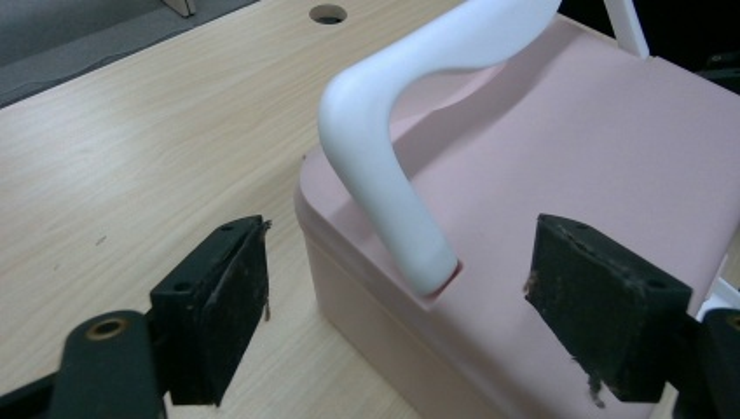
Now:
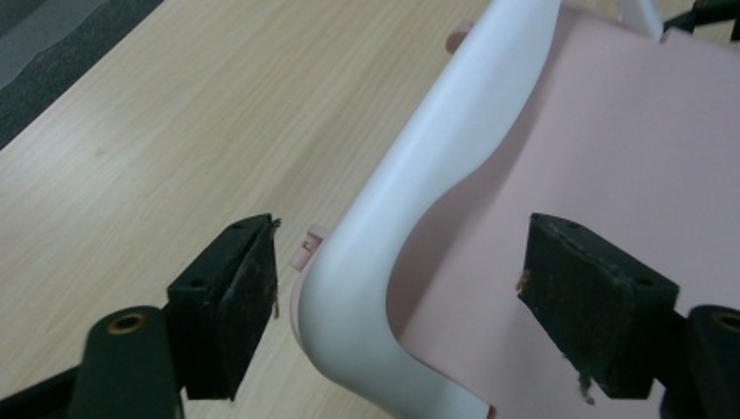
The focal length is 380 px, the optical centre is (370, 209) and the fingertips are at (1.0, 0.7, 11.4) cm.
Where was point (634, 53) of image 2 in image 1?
[622, 67]
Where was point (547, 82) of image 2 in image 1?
[539, 74]
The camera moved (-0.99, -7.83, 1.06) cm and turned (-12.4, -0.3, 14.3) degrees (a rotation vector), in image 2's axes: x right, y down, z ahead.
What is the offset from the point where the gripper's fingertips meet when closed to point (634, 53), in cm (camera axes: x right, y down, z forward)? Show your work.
In image 1: (622, 67)
Lens distortion: small
With the camera's turn undone = (622, 67) rotated by (12.4, 0.3, -14.3) degrees = (599, -107)
Disparity in y = -107 - 53 = -160 px
Pixels from centre = -107 - 209 = -316 px
Depth = (focal length * move down - pixels from centre * move ahead) / disparity = (380 * (-7.83) - (-316) * 1.06) / (-160) = (-2975.4 - (-334.96)) / (-160) = -2640.44 / (-160) = 16.5 cm
Right of the camera ≈ 11.6 cm
Down from the camera ≈ -6.9 cm
Offset = (right, down, depth) - fingertips = (11.6, -6.9, 16.5) - (1.0, 0.7, 11.4) = (10.6, -7.6, 5.1) cm
Between the fingers? no
